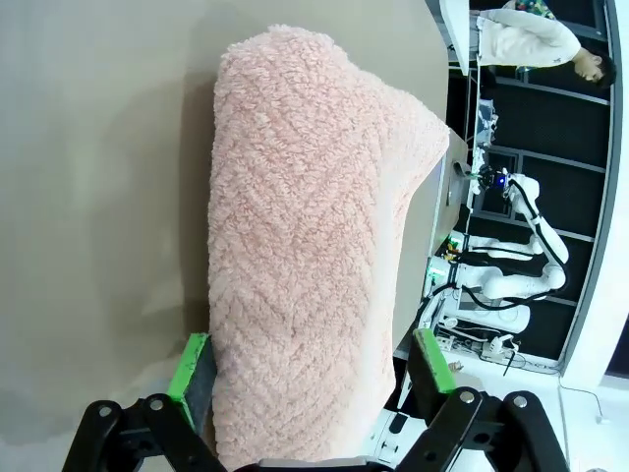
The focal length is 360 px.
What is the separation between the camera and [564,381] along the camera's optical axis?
3545 mm

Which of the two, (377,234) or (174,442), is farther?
(377,234)

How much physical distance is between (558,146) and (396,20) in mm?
4387

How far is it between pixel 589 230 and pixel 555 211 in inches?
20.47

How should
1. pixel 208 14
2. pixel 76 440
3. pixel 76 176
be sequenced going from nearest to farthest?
pixel 76 440 < pixel 76 176 < pixel 208 14

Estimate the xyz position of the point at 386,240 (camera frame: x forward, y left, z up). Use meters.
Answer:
(0.146, -0.030, 0.001)

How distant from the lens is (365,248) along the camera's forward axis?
13.3cm

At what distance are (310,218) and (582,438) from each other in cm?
427.7

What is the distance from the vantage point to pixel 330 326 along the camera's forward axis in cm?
13.7

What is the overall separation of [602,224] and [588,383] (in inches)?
79.70

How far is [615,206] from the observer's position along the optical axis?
9.977ft

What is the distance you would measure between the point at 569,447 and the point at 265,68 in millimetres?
4138

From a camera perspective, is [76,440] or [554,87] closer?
[76,440]

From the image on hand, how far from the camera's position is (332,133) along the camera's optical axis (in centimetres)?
11.6

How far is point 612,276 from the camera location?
3.150 m

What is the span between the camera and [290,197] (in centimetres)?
11.7

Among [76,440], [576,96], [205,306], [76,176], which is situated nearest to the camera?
[76,440]

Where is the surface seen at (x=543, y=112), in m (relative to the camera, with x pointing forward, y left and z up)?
(3.512, -2.784, 1.572)

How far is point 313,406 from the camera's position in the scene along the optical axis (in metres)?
0.144

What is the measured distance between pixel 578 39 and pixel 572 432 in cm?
457.4

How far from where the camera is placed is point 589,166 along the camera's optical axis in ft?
10.906

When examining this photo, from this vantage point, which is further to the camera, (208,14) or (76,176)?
(208,14)

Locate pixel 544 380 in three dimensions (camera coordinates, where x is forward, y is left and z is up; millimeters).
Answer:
(3713, -3004, -1792)
